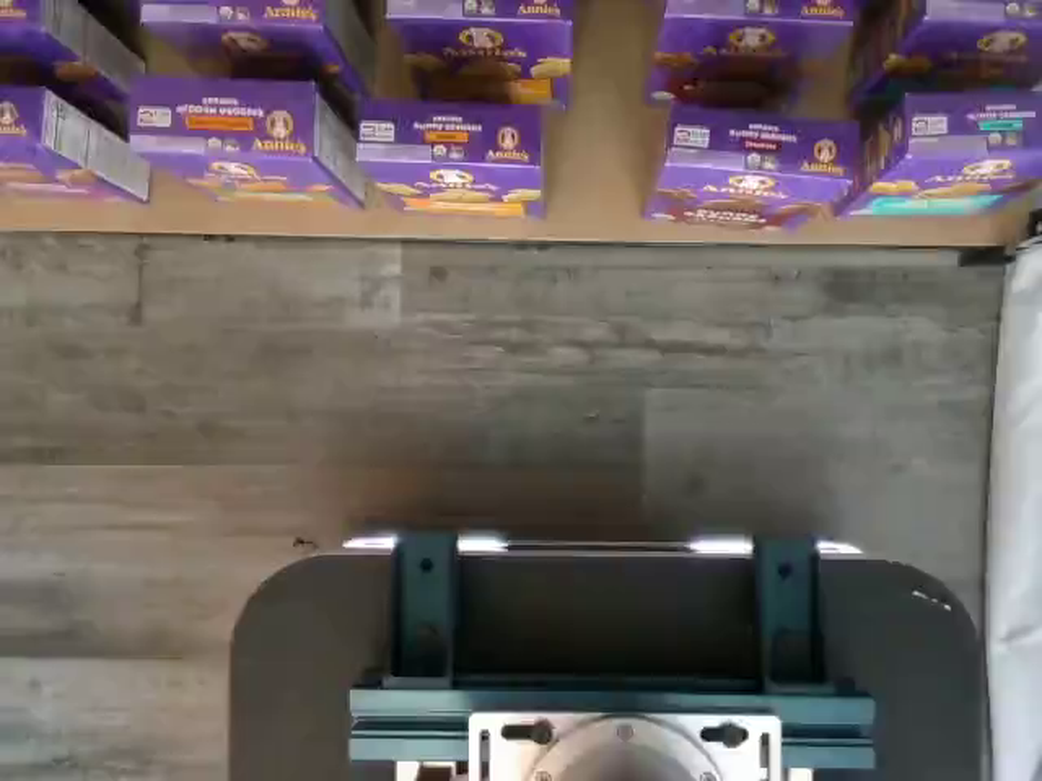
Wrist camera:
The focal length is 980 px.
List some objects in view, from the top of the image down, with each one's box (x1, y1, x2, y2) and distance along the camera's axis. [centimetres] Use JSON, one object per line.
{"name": "purple snack box", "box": [386, 0, 573, 106], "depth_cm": 79.8}
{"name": "purple snack box", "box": [648, 0, 858, 107], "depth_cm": 79.5}
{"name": "purple snack box", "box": [850, 0, 1042, 104], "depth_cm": 77.2}
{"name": "purple snack box", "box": [0, 0, 145, 129], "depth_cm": 80.6}
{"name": "purple snack box", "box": [142, 0, 376, 96], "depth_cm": 77.4}
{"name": "purple snack box", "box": [130, 76, 365, 205], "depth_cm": 73.3}
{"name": "purple snack box", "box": [0, 86, 150, 202], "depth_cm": 76.6}
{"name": "purple snack box", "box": [845, 91, 1042, 216], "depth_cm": 71.7}
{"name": "purple snack box", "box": [358, 101, 545, 216], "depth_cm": 73.0}
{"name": "purple snack box", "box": [646, 107, 860, 229], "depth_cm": 72.2}

